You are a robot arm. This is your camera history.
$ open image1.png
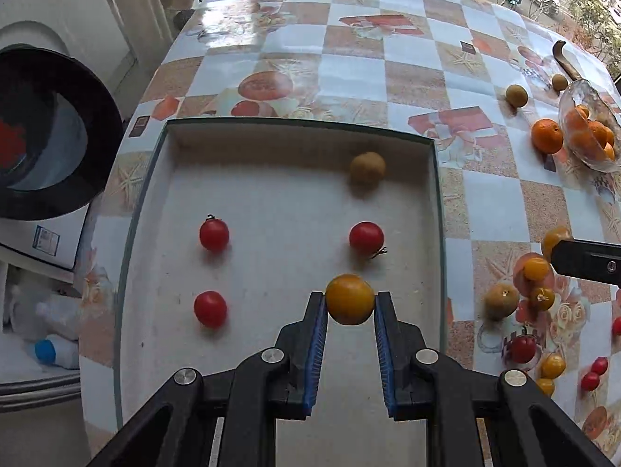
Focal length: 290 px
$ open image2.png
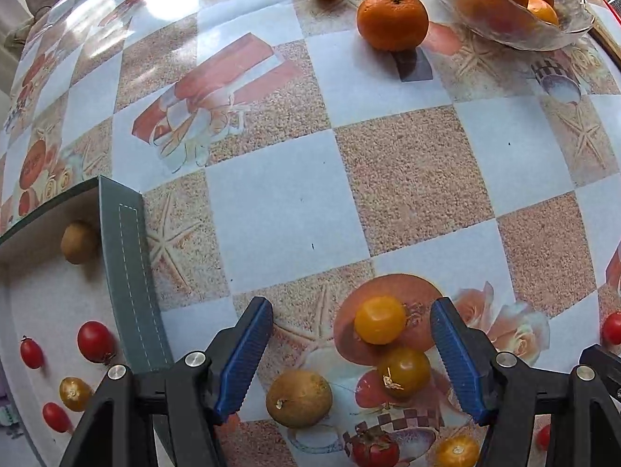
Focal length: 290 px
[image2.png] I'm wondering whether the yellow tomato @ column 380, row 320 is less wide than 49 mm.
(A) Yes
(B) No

(A) Yes

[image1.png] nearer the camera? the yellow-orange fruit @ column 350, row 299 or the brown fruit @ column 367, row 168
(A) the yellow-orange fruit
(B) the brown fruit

(A) the yellow-orange fruit

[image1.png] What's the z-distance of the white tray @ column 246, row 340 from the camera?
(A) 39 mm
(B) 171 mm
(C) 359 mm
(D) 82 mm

(B) 171 mm

